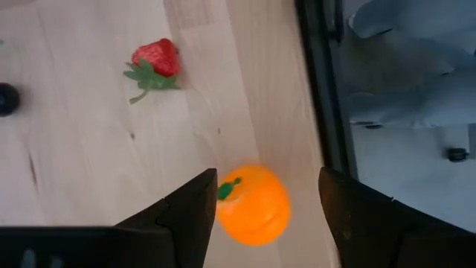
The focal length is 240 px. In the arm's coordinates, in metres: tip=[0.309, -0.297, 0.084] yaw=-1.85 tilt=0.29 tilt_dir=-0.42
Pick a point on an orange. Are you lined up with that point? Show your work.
Orange: at (253, 205)
Where the gripper would land: (249, 154)
Gap right in the picture: about 0.000 m
Gap up in the picture: about -0.028 m
Picture right, in the arm's axes = (cos(yaw), sin(yaw)) = (cos(-1.85), sin(-1.85)) = (-0.276, -0.961)
Picture up, in the arm's axes = (-sin(yaw), cos(yaw)) = (0.961, -0.276)
Move = gap right * picture right + gap up * picture up = 0.000 * (-0.276, -0.961) + (-0.028) * (0.961, -0.276) = (-0.027, 0.008) m
Target = tip + move = (0.309, -0.297) + (-0.027, 0.008) = (0.282, -0.289) m
Length of the move = sqrt((-0.027)^2 + 0.008^2) = 0.028 m
Lined up (within 0.02 m)? 0.028 >= 0.02, so no
